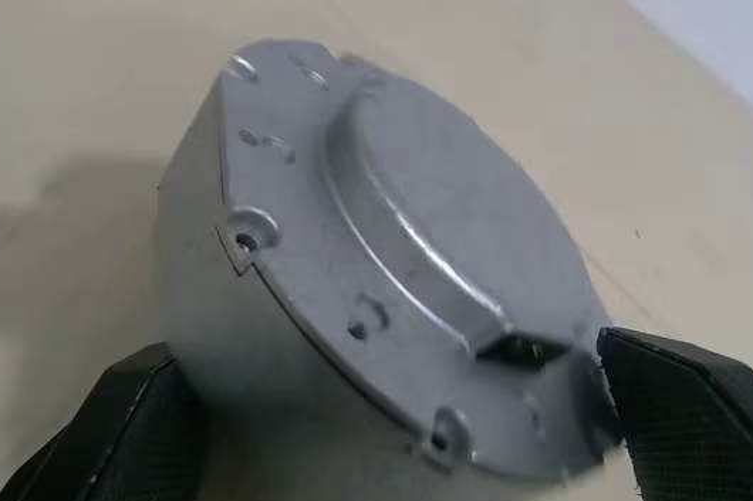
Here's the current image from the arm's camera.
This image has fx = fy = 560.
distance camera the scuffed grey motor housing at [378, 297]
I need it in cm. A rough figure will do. 7 centimeters
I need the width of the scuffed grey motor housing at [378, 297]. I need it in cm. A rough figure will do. 8 centimeters
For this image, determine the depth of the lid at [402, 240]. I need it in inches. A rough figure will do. 3 inches
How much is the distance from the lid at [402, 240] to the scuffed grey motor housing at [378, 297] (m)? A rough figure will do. 0.01 meters
